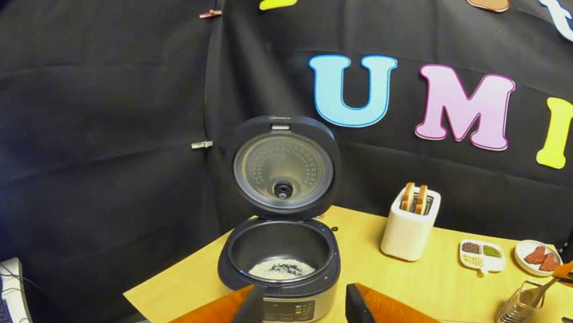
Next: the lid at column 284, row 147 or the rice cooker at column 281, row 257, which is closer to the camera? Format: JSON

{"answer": "lid"}

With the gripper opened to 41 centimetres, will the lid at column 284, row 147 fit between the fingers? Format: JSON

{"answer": true}

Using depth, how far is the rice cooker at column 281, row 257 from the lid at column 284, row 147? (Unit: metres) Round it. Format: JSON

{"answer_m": 0.28}

